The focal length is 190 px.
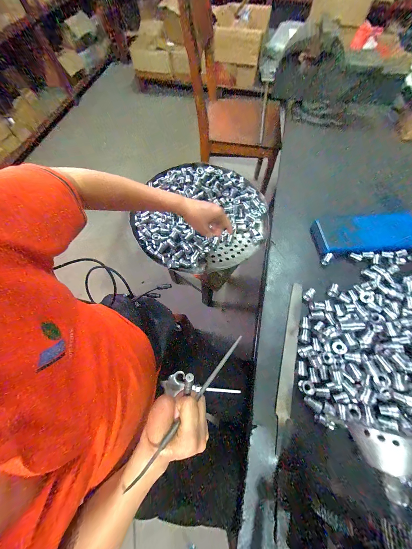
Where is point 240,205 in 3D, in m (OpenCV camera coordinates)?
(0.102, -0.205, 0.560)

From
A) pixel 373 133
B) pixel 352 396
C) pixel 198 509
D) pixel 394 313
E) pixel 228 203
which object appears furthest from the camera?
pixel 373 133

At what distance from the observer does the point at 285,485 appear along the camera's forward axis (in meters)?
0.28

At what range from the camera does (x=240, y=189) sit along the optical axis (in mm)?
566

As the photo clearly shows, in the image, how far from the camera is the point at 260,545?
263 millimetres

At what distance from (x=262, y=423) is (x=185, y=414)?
18.0 cm

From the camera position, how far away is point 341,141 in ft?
2.33

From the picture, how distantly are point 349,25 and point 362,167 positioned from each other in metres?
0.42

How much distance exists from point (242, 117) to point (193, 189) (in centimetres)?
42.6

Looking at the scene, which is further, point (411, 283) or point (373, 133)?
point (373, 133)

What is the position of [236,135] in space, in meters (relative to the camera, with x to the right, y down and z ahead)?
(0.131, -0.596, 0.804)

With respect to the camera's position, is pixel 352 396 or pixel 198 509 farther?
pixel 352 396

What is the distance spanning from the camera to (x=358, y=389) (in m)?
0.32

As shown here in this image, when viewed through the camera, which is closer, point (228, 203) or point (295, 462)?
point (295, 462)

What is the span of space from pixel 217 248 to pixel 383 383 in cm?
41.5

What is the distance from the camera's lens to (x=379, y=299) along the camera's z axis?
0.38 meters

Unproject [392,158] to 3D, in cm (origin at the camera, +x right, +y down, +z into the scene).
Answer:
(65.1, -40.5, 65.5)

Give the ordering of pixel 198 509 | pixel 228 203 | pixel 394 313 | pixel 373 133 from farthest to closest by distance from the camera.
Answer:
pixel 373 133 > pixel 228 203 > pixel 394 313 > pixel 198 509

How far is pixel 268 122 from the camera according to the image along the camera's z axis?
73.2cm

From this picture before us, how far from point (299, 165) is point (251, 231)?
0.54 metres

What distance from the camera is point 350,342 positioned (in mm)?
336

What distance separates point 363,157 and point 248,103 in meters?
0.47

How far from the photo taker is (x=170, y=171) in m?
0.58
